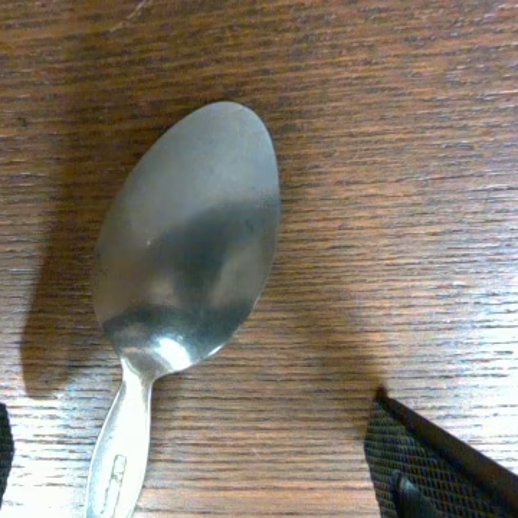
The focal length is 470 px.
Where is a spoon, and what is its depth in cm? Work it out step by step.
Position in the image: (189, 228)
Edges: (93, 272), (225, 343)
Apparent size = √((225 - 93)² + (343 - 272)²) = 150 px
Actual size ≈ 2.6 cm
Depth = focal length × actual size / apparent size = 470 × 2.6 / 150 = 8.1 cm
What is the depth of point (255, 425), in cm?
10.0
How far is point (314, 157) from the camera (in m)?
0.078
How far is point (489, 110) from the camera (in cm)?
7.2
